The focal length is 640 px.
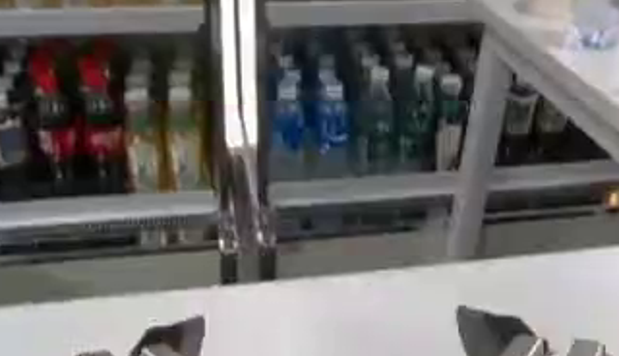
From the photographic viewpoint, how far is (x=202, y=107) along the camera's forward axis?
43.97 inches

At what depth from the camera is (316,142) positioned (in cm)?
114.2

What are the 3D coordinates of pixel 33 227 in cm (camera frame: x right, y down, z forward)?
(-45.8, 8.2, 106.4)

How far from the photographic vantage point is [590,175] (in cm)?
122.2

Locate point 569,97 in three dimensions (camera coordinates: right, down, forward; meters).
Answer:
(0.288, -0.088, 0.704)

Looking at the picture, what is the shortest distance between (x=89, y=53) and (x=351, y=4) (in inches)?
18.60

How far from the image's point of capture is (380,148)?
117.7 cm

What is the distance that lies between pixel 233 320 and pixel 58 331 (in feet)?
0.28

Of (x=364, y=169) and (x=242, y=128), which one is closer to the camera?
(x=242, y=128)

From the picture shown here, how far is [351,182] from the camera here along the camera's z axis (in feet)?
3.86

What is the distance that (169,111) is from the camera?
42.83 inches

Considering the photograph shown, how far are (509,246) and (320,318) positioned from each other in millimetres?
969

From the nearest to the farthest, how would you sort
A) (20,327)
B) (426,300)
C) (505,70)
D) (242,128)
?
(20,327) < (426,300) < (505,70) < (242,128)

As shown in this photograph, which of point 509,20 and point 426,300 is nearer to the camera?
point 426,300

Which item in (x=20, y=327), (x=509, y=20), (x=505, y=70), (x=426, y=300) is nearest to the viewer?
(x=20, y=327)

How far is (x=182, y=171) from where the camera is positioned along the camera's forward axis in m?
1.13

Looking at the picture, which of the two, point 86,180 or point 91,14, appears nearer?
point 91,14

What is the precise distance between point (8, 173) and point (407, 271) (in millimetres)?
913

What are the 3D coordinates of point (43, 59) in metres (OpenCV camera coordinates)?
(-0.449, -0.200, 1.086)

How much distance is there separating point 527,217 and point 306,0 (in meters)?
0.60

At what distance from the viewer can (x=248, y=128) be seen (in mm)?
1052

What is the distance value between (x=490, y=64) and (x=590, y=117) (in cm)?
28.6

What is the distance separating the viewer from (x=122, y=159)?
1110 mm
